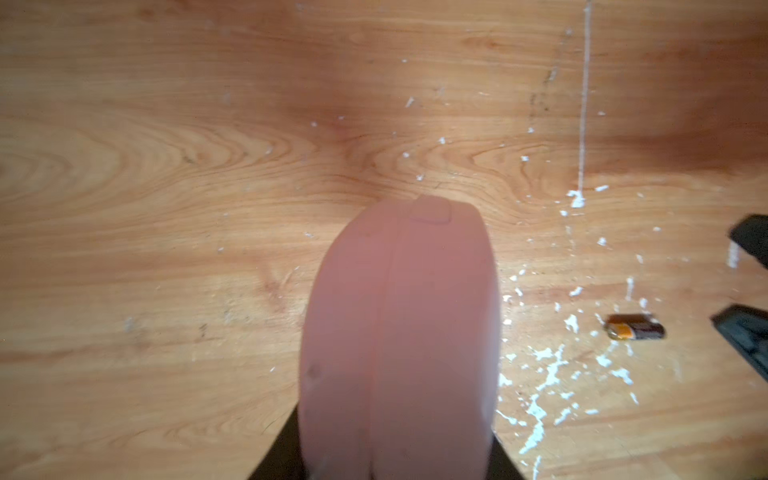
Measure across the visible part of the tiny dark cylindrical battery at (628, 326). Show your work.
Actual span ≈ 5.4 cm
Edge pixels: (604, 326), (663, 326)
Span in the image = 663 - 604 = 59 px
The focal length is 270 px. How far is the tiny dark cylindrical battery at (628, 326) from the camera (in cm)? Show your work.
Depth = focal length × actual span / span in the image = 270 × 5.4 / 59 = 24.7 cm
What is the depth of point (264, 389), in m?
0.221
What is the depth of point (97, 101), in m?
0.157
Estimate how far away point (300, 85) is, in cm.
16.8
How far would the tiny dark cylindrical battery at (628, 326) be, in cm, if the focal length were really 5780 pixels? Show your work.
Depth = focal length × actual span / span in the image = 5780 × 5.4 / 59 = 529.0 cm
